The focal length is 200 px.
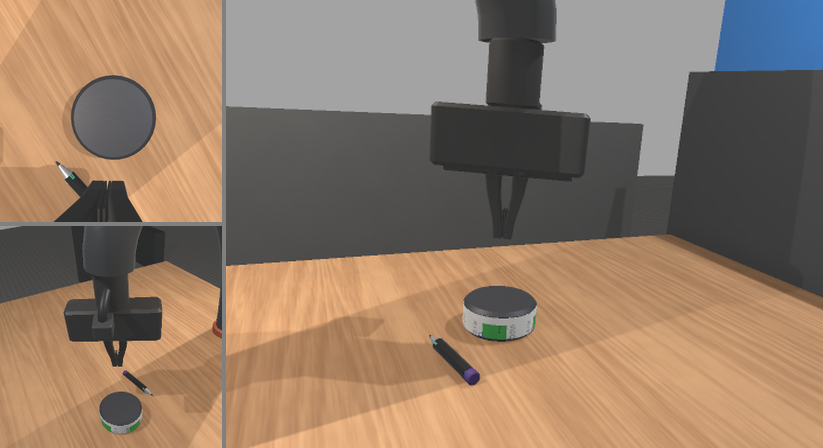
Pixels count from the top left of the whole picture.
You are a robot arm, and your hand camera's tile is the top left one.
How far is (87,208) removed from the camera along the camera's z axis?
3.43 inches

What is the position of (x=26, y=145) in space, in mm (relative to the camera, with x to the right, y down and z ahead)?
(-99, 41, 245)

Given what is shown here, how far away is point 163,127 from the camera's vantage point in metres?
0.230

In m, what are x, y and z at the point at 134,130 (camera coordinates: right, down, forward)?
(0.023, 0.019, 0.198)

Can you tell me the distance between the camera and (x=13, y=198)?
0.253 metres

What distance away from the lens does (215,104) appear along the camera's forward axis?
0.222 m

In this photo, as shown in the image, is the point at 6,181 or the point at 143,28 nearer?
the point at 143,28

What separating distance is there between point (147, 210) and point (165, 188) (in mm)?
34

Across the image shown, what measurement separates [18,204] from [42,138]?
88 mm

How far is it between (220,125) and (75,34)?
19.3 cm

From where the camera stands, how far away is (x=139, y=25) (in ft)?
0.727

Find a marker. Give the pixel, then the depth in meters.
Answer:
(72, 180), 0.231 meters

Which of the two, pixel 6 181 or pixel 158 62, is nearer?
pixel 158 62

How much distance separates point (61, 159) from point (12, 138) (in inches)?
2.43

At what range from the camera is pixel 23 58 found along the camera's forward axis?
0.236 m

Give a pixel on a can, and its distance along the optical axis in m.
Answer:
(113, 117), 0.198 m

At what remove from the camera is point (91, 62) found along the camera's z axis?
0.754ft

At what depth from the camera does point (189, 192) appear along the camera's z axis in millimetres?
234
